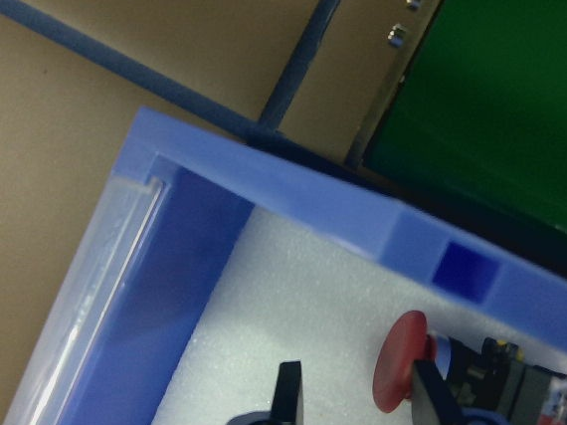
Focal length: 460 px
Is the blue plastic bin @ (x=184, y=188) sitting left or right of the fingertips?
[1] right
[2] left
[2]
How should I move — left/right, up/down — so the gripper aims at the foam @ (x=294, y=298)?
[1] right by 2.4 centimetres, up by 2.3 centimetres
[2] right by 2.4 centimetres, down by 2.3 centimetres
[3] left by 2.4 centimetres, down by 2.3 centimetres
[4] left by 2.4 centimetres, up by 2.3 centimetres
[4]
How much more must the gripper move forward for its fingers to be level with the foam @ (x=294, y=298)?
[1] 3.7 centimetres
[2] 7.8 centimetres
[1]
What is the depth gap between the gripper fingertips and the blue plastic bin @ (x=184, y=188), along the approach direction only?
0.8 centimetres
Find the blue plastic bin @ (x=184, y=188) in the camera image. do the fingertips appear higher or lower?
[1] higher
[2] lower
[2]
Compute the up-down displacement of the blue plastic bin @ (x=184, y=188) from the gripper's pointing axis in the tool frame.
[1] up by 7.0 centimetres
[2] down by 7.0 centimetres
[1]
